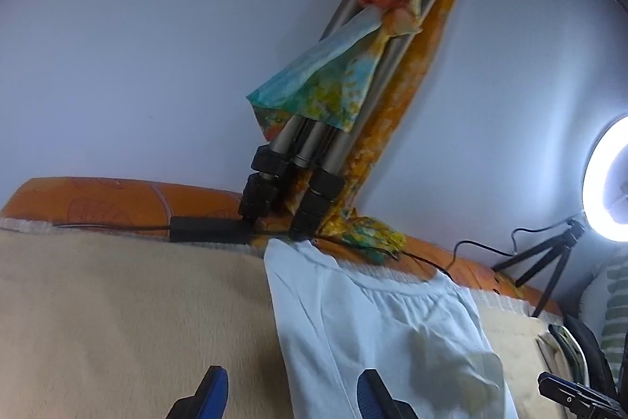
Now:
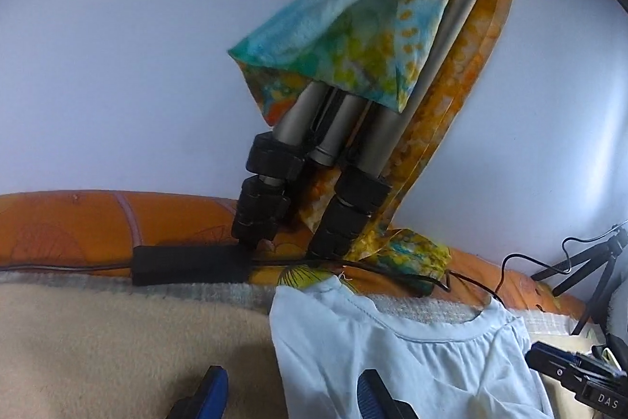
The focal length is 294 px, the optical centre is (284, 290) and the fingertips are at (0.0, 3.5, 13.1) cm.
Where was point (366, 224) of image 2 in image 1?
[330, 206]
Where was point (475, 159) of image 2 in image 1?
[421, 163]
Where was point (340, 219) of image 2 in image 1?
[312, 204]
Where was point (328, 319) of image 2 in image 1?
[302, 263]
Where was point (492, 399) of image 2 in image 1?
[428, 329]
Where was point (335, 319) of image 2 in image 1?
[307, 263]
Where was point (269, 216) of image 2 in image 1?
[264, 200]
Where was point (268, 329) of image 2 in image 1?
[263, 266]
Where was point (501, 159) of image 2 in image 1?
[443, 162]
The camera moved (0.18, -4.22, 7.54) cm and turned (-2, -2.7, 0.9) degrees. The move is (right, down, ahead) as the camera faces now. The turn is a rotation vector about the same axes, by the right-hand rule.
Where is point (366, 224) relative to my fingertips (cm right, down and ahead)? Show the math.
In image 1: (330, 206)
Lens distortion: small
Corrected for the turn = (330, 206) rotated by (2, 2.7, -0.9) degrees = (343, 193)
Shift in y = 193 - 224 = -31 px
Pixels from centre = 193 - 290 = -97 px
Depth = (focal length · move down - pixels from centre · move ahead) / shift = (294 · (-4.22) - (-97) · 7.54) / (-31) = (-1240.68 - (-731.38)) / (-31) = -509.3 / (-31) = 16.4 cm
Right of the camera ≈ 4.8 cm
Down from the camera ≈ -3.9 cm
From the fingertips = (right, down, depth) - fingertips = (4.8, -3.9, 16.4) - (0.0, 3.5, 13.1) = (4.8, -7.4, 3.3) cm
Would the fingertips close on that exact spot? no
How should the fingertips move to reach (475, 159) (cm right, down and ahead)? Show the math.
In image 1: (421, 163)
Lens distortion: too large to triangulate
Estimated depth ≈ 19.0 cm
Right of the camera ≈ 16.1 cm
Down from the camera ≈ -11.0 cm
From the fingertips = (right, down, depth) - fingertips = (16.1, -11.0, 19.0) - (0.0, 3.5, 13.1) = (16.1, -14.5, 5.9) cm
Would the fingertips close on that exact spot? no
